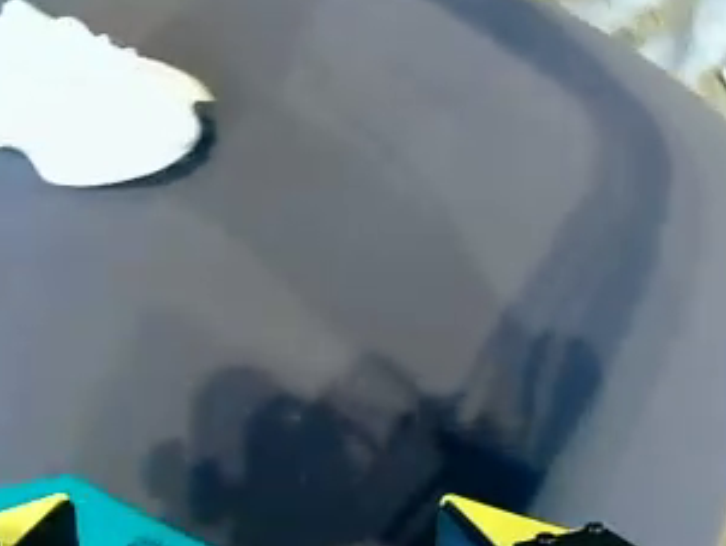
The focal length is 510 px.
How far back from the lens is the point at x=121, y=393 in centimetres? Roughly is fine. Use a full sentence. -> Measured from the camera, the point at x=121, y=393 is 33 cm away.
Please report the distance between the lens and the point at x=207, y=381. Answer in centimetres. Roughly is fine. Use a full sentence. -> Along the camera's viewing axis, the point at x=207, y=381 is 34 cm out.
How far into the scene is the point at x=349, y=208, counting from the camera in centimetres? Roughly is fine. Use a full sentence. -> By my estimate, the point at x=349, y=208 is 40 cm from the camera.
